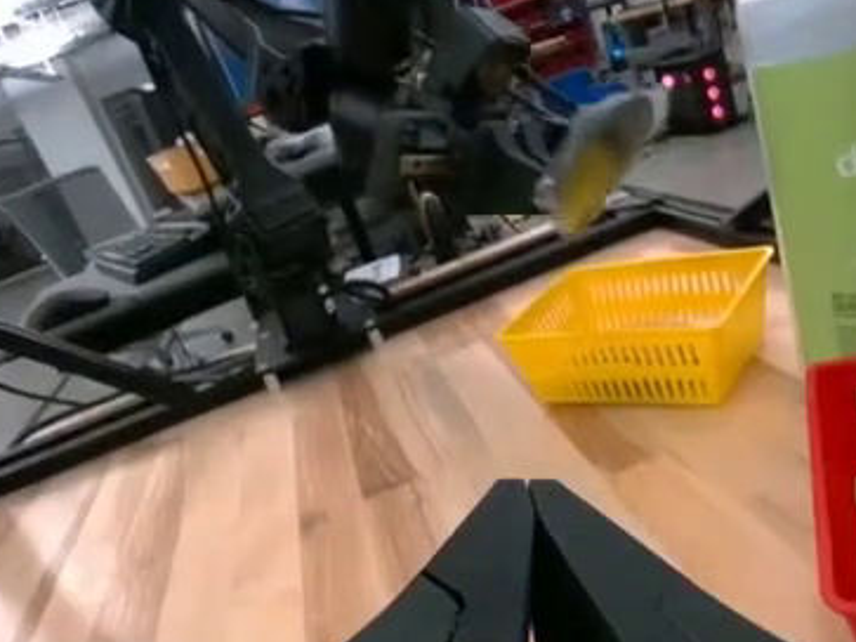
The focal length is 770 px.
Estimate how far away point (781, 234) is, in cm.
36.8
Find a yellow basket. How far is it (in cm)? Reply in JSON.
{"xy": [635, 336], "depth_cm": 44.1}
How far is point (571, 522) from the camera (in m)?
0.088
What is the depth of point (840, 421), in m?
0.336
